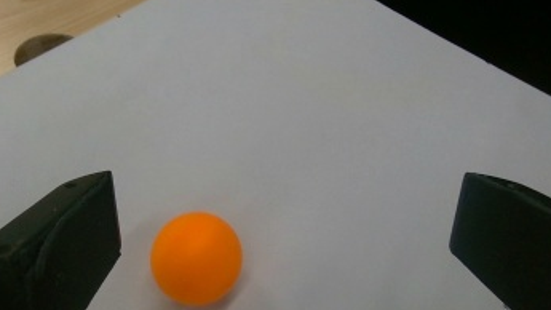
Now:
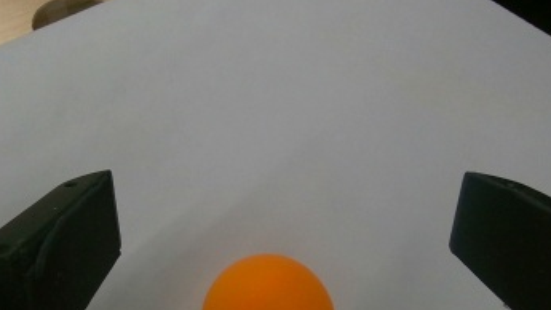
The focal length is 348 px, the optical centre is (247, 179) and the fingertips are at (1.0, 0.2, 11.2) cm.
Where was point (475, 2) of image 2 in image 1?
[383, 15]
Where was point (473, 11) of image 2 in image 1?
[381, 23]
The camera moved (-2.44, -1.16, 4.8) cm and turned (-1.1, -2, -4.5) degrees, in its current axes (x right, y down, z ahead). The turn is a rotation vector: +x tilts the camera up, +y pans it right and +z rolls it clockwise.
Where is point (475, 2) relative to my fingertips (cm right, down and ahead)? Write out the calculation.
Match in image 1: (383, 15)
Lens distortion: small
Without the rotation = (383, 15) rotated by (1.1, 2, 4.5) degrees = (412, 16)
Parallax in x = 412 - 475 = -63 px
Pixels from centre = 412 - 247 = 165 px
Depth = (focal length · move right - pixels from centre · move ahead) / parallax = (348 · (-2.44) - 165 · 4.8) / (-63) = (-849.12 - 792) / (-63) = -1641.12 / (-63) = 26.0 cm
Right of the camera ≈ 17.2 cm
Down from the camera ≈ -13.4 cm
From the fingertips = (right, down, depth) - fingertips = (17.2, -13.4, 26.0) - (1.0, 0.2, 11.2) = (16.2, -13.6, 14.8) cm
Between the fingers? no
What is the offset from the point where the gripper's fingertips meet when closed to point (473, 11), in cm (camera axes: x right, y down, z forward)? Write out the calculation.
Match in image 1: (381, 23)
Lens distortion: small
Without the rotation = (381, 23) rotated by (1.1, 2, 4.5) degrees = (409, 24)
Parallax in x = 409 - 473 = -64 px
Pixels from centre = 409 - 247 = 162 px
Depth = (focal length · move right - pixels from centre · move ahead) / parallax = (348 · (-2.44) - 162 · 4.8) / (-64) = (-849.12 - 777.6) / (-64) = -1626.72 / (-64) = 25.4 cm
Right of the camera ≈ 16.6 cm
Down from the camera ≈ -12.4 cm
From the fingertips = (right, down, depth) - fingertips = (16.6, -12.4, 25.4) - (1.0, 0.2, 11.2) = (15.6, -12.6, 14.2) cm
Between the fingers? no
